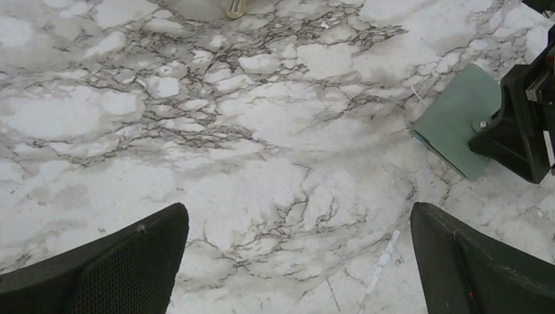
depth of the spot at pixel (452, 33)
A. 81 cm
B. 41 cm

B

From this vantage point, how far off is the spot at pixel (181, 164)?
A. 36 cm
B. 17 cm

A

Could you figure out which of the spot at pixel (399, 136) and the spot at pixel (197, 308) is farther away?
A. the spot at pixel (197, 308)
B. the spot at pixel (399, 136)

B

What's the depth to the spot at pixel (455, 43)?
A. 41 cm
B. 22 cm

A

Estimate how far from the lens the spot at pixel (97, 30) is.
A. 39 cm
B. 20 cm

A

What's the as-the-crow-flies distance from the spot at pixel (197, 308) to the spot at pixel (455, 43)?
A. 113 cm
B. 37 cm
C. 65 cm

B

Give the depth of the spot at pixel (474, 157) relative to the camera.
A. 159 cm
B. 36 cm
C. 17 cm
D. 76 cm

B

